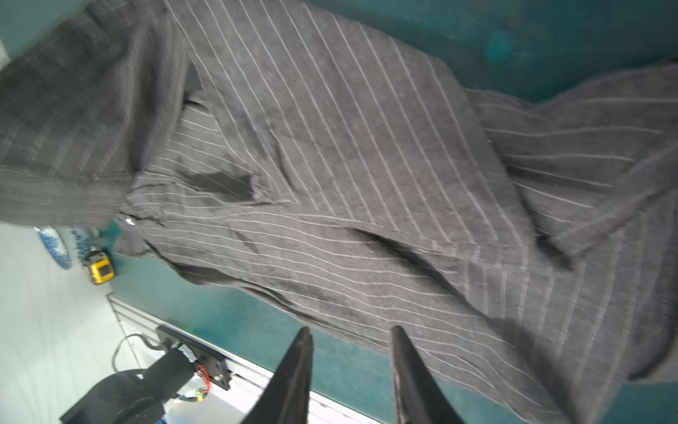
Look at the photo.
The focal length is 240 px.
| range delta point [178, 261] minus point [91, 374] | -20.4 cm |
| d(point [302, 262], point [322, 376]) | 15.0 cm |
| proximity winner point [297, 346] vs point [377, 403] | point [297, 346] |
